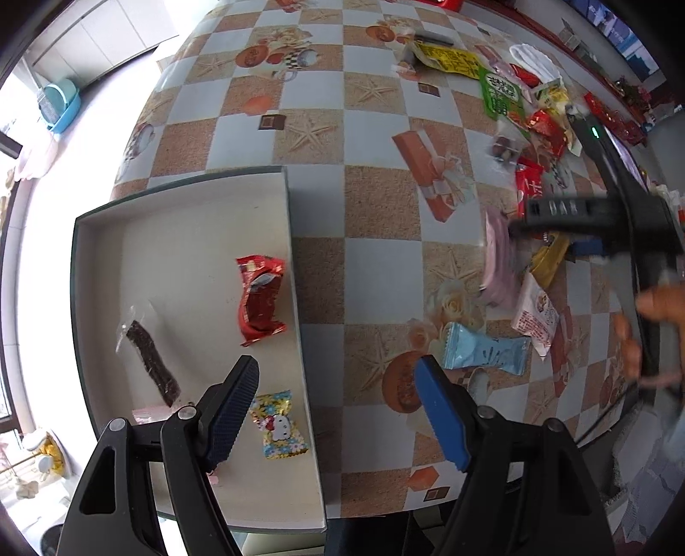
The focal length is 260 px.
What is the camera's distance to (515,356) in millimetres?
194

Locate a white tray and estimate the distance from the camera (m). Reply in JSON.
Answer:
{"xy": [184, 205], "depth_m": 0.185}

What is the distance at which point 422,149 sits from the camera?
211 mm

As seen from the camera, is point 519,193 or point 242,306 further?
point 519,193

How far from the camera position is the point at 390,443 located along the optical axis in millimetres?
192

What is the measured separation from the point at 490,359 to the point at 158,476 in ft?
1.098

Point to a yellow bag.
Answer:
[450, 60]

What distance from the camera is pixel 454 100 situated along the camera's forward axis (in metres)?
0.218

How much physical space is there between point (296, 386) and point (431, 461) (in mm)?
143

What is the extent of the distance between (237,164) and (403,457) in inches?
11.57

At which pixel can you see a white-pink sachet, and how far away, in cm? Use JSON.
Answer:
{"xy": [535, 317], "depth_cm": 18.5}

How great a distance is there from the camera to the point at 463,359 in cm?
18.7

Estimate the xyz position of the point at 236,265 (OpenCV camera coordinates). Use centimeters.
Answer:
(-7.5, -1.9, 18.9)

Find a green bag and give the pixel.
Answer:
[501, 92]

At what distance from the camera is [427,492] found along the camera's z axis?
18.9cm

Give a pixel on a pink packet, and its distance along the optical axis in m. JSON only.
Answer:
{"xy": [499, 265], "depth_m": 0.207}

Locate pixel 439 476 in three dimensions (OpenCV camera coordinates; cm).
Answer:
(9.7, 17.6, 19.0)

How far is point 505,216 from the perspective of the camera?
0.211 metres

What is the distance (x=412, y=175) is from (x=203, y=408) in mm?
224

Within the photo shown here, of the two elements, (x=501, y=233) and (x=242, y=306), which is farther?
(x=501, y=233)

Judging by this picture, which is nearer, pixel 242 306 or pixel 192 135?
pixel 242 306

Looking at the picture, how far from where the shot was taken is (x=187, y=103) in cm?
19.8

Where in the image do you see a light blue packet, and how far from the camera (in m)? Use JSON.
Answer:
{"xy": [484, 351], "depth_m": 0.188}
